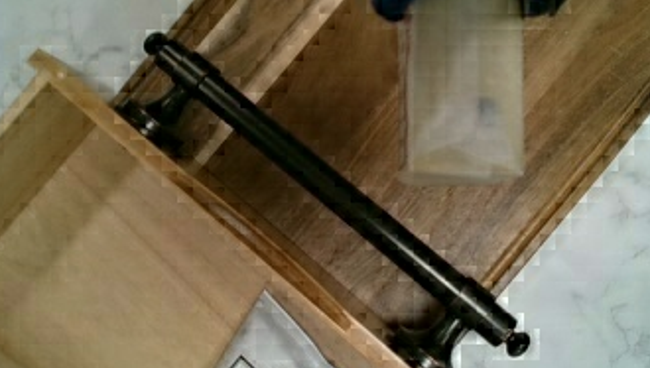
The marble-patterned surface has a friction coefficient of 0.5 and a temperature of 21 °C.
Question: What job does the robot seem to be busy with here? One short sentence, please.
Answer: It seems to be moving an item into or out of an open drawer.

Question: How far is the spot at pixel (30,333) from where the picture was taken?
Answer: 45.4cm

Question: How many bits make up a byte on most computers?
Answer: Eight bits

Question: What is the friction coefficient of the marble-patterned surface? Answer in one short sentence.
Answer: The marble-patterned surface has a friction coefficient of 0.5.

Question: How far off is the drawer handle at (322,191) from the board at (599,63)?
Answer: 22.4cm

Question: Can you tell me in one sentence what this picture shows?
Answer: An open wooden drawer with a long black handle is seen from above, with a pale, see-through item near the top and part of a white packet inside the drawer.

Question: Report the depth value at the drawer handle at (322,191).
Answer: 38.2cm

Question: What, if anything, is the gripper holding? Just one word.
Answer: Package

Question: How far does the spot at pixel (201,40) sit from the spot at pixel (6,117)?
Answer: 15.2cm

